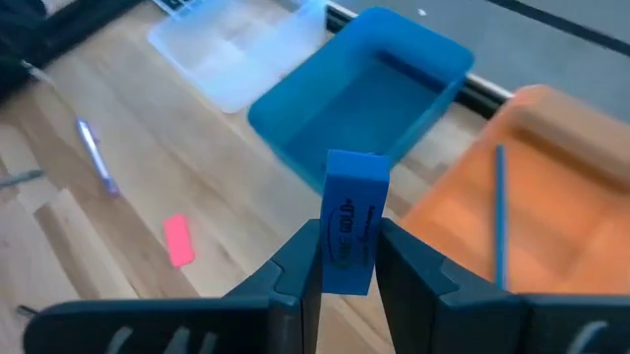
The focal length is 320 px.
Operator: Whats the length of the blue eraser at pixel (352, 211)
No need to be exact. Answer in a sentence.
Robot: The longest measurement of the blue eraser at pixel (352, 211) is around 47 millimeters.
Operator: How far would I have to move to get from the orange bin at pixel (551, 197) to the blue bin at pixel (369, 88) in a straight line? No need to be exact. Answer in a sentence.
Robot: Measured point to point, the orange bin at pixel (551, 197) and the blue bin at pixel (369, 88) are 206 millimeters apart.
Operator: Determine the physical width of the blue eraser at pixel (352, 211). No need to be exact. Answer in a sentence.
Robot: A gripper closing on the blue eraser at pixel (352, 211) needs an opening of about 17 millimeters.
Operator: Which sits further from the lens, the blue bin at pixel (369, 88) or the orange bin at pixel (551, 197)? Answer in a sentence.
Robot: From the camera's viewpoint, the farther of the orange bin at pixel (551, 197) and the blue bin at pixel (369, 88) is the blue bin.
Operator: Tell me the distance from the viewpoint to the blue eraser at pixel (352, 211). No need to be exact. Answer in a sentence.
Robot: The z-distance from the camera to the blue eraser at pixel (352, 211) is 93 millimeters.
